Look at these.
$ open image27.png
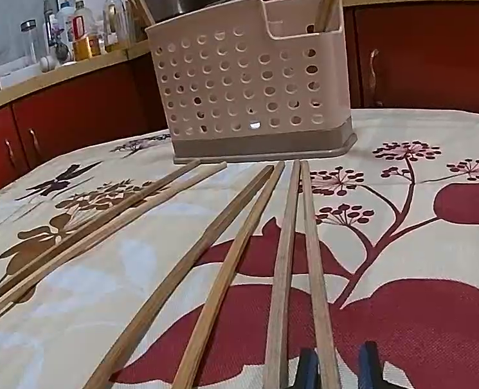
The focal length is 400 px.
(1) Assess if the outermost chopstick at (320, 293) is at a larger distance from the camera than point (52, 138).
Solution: No.
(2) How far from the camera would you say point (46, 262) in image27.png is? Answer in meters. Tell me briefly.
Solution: Roughly 0.265 metres from the viewpoint.
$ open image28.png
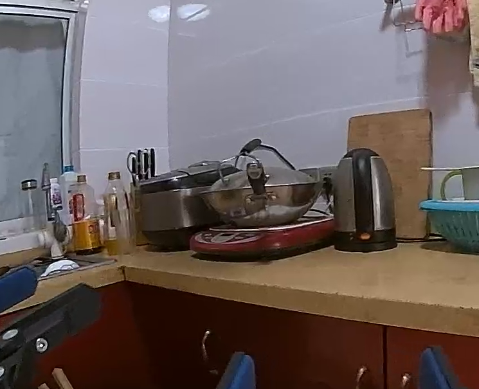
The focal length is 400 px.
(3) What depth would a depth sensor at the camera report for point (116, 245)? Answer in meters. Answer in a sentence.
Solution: Point (116, 245) sits about 1.209 metres away.
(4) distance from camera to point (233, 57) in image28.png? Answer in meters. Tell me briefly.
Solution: 1.495 metres, roughly.
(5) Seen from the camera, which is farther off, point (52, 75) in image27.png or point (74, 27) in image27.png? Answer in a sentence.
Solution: The more distant is point (74, 27) in image27.png.
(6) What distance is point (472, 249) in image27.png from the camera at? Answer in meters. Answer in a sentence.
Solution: It's 0.162 metres away.
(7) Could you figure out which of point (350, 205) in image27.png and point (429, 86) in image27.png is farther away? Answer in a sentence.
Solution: Point (429, 86) in image27.png is the farther one.
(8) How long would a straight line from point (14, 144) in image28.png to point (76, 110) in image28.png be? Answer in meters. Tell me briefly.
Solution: Around 0.315 metres, point to point.
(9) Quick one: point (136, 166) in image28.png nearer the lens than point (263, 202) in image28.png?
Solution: No.
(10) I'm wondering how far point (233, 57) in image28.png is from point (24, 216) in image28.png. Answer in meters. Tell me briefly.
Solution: Straight line: 1.030 metres.
